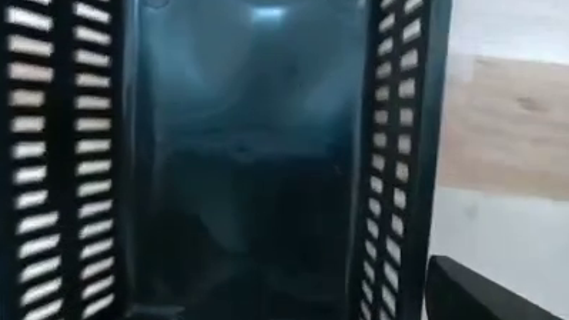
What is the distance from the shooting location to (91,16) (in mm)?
148

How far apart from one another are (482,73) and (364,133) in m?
0.04

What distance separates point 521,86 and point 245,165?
95 mm

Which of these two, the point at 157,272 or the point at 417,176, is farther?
the point at 157,272

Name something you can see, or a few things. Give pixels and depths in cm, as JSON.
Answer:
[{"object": "loose black basket", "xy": [243, 125], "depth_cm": 16.0}]

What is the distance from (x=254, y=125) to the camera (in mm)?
160

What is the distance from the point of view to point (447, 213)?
0.511 ft

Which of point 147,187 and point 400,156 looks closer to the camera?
point 400,156

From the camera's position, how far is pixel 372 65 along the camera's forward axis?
15.1 centimetres

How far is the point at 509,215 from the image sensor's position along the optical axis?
0.499ft

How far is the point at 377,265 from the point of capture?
0.13 m

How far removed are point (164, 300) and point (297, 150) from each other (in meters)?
0.07

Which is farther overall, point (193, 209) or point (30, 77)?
point (193, 209)

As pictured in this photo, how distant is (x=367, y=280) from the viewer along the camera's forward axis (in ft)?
0.47

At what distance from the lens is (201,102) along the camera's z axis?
16.1cm

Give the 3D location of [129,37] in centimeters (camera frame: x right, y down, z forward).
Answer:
(-5.3, -4.1, 16.2)

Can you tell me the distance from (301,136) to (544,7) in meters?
0.09

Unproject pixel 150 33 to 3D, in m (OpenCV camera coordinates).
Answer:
(-0.045, -0.043, 0.162)
